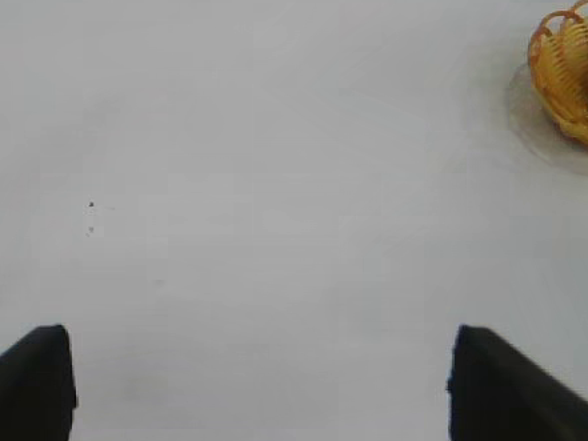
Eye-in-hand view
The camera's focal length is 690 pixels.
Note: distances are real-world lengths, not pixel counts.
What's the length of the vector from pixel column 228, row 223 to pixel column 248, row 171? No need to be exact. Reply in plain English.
Roughly 4 cm.
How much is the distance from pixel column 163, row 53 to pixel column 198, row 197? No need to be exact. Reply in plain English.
Somewhere around 14 cm.
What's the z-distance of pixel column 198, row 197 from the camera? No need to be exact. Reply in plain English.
Maybe 43 cm.
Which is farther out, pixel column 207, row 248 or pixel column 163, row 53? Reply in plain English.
Pixel column 163, row 53 is further away.
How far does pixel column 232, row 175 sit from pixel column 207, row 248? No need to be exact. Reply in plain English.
Straight line: 6 cm.
